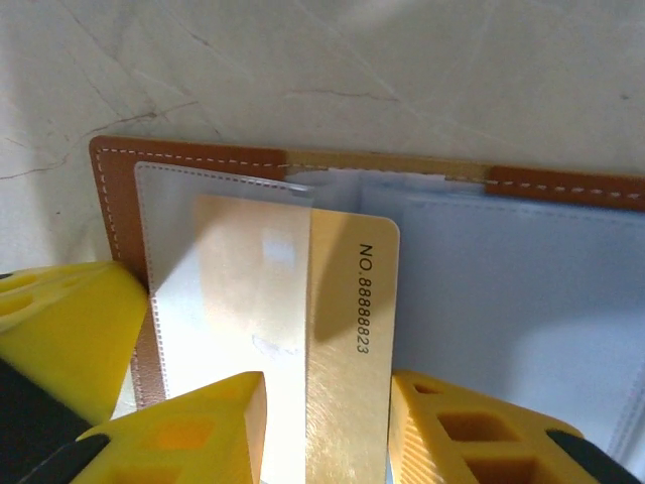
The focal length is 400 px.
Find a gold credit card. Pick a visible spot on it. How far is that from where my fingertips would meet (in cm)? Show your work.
Where the fingertips would meet: pixel (324, 392), depth ≈ 9.3 cm
Gold credit card: pixel (353, 323), depth ≈ 9.5 cm
Ahead = object depth − fingertip depth = 9.5 − 9.3 = 0.2 cm
Right of the fingertips ≈ 0.7 cm
Down from the fingertips ≈ -1.6 cm
Straight-line distance = √(ahead² + right² + down²) = √(0.2² + 0.7² + (-1.6)²) = 1.8 cm
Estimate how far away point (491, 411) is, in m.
0.070
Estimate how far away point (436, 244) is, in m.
0.089
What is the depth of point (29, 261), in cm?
13.8
